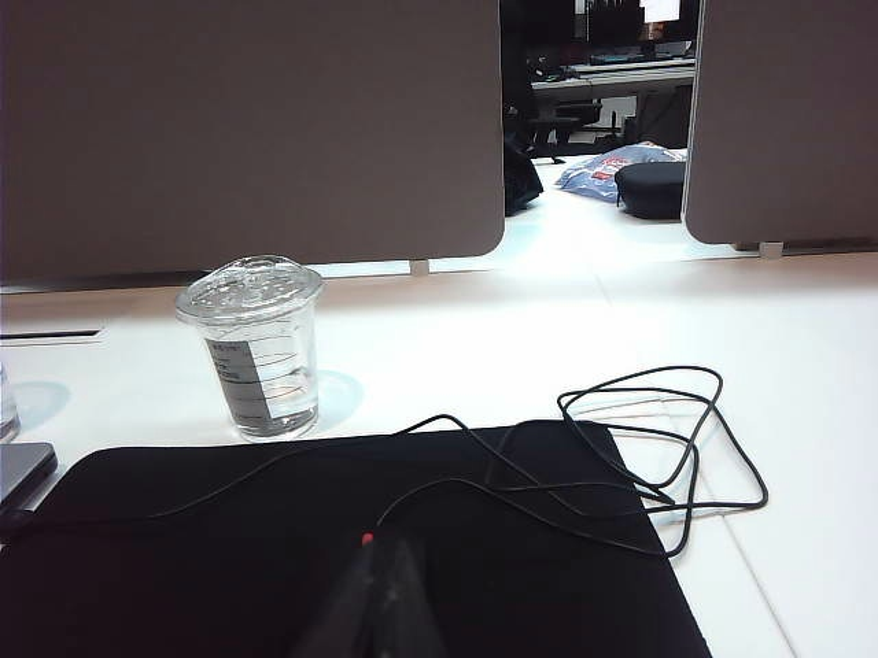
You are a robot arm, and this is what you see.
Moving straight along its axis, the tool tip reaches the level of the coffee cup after 27.2cm.
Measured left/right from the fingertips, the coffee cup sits 12.1cm to the left.
